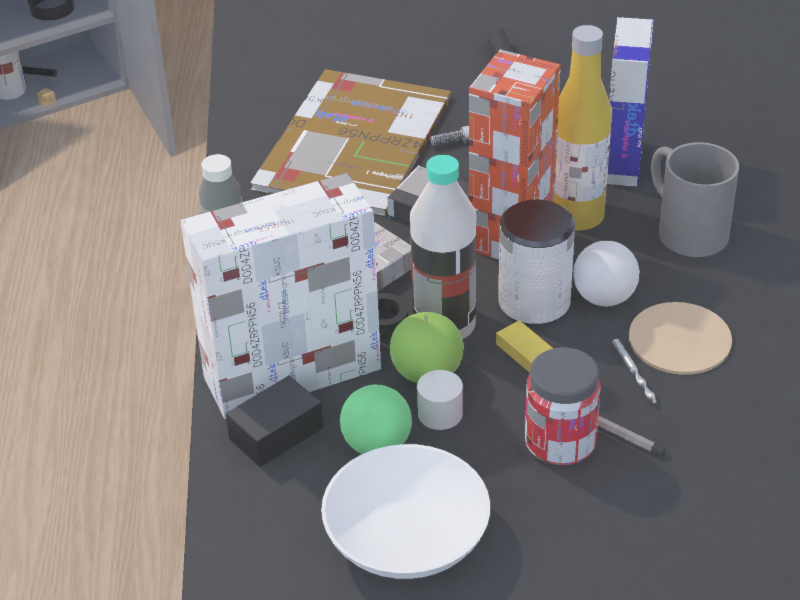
[request] camera distance: the book @ column 354, row 136 less than the box @ column 285, row 290? Answer yes or no.
[reply] No.
[request] In this picture, how far from the camera is the bolt @ column 451, row 137?
[reply] The depth is 1.87 m.
[request] Does the camera see the surface at column 75, row 356 from a shorter distance than the surface at column 479, row 508? Answer yes or no.
[reply] No.
[request] distance the book @ column 354, row 136 and the box @ column 285, row 290
[reply] Approximately 0.43 m.
[request] I need to know: is the surface at column 353, row 177 nearer the camera than the jar @ column 562, row 406 is? Answer yes or no.
[reply] No.
[request] Is the surface at column 545, row 143 more remote from the camera than the surface at column 729, row 27? Answer yes or no.
[reply] No.
